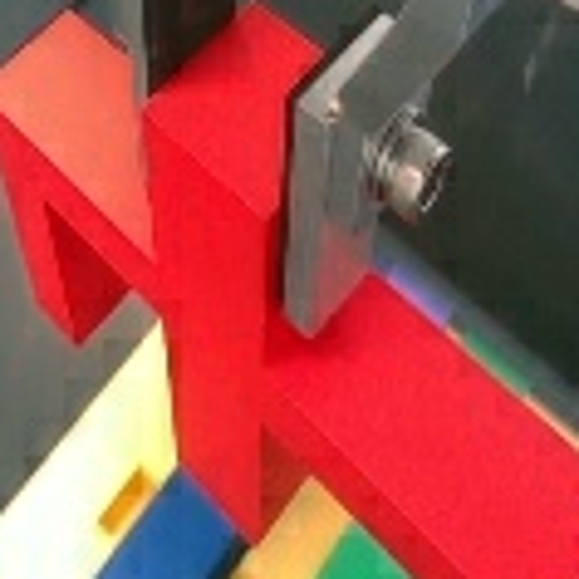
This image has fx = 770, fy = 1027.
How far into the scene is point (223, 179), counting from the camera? 135 mm
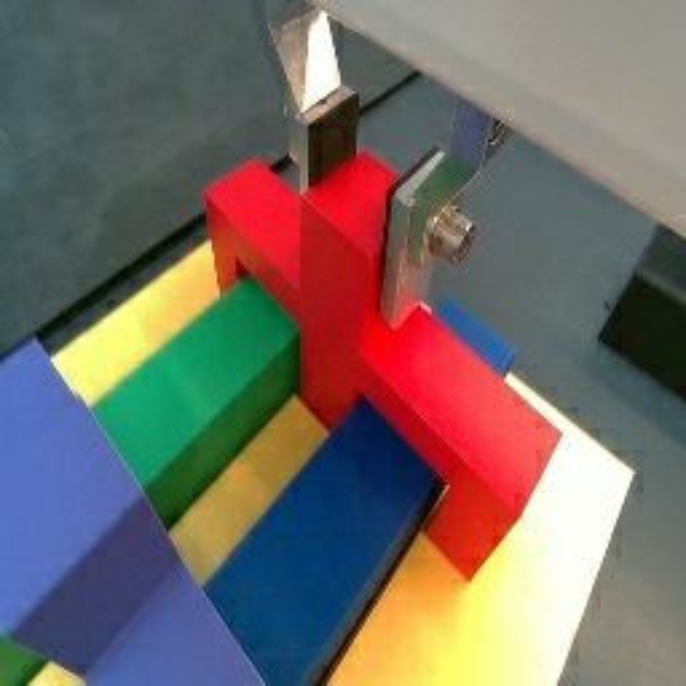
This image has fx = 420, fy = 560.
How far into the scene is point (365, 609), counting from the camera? 161 mm
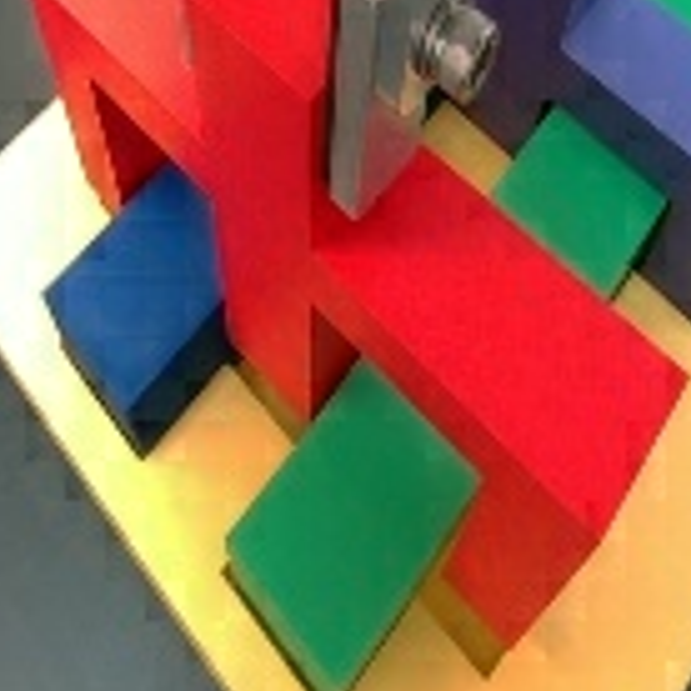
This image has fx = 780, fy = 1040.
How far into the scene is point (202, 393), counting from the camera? 227 mm
